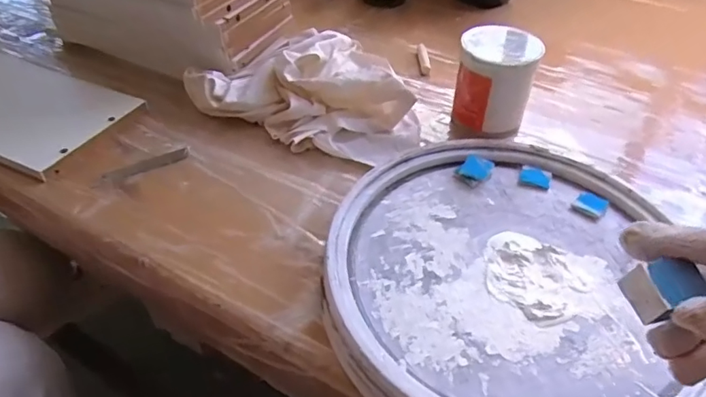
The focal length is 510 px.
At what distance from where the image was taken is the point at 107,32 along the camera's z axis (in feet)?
2.21

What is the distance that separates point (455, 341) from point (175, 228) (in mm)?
260

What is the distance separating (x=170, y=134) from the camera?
0.57 m

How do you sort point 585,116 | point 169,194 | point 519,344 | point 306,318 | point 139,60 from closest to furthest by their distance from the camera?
point 519,344
point 306,318
point 169,194
point 585,116
point 139,60

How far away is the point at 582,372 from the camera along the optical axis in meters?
0.34

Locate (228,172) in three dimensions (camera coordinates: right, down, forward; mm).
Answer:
(-126, -26, 518)

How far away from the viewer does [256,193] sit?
0.49 m

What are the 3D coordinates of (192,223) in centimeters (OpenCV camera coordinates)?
(-14.5, 2.3, 46.0)

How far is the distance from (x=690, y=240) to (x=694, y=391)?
114mm

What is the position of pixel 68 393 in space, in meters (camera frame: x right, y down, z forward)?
(-0.292, 0.201, 0.526)

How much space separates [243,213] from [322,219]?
0.241 feet

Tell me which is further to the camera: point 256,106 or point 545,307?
point 256,106

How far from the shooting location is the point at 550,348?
0.36m

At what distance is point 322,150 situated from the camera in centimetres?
54.0

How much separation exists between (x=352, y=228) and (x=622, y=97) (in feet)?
1.39

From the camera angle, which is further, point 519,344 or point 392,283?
point 392,283

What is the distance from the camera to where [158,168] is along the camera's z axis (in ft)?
1.70

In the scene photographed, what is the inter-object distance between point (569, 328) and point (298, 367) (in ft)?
0.65

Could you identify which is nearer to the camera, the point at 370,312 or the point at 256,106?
the point at 370,312

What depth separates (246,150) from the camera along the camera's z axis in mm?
547

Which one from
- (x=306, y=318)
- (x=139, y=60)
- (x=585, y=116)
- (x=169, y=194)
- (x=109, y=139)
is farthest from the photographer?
(x=139, y=60)

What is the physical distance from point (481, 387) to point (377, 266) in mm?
118

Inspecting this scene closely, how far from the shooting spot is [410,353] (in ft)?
1.15
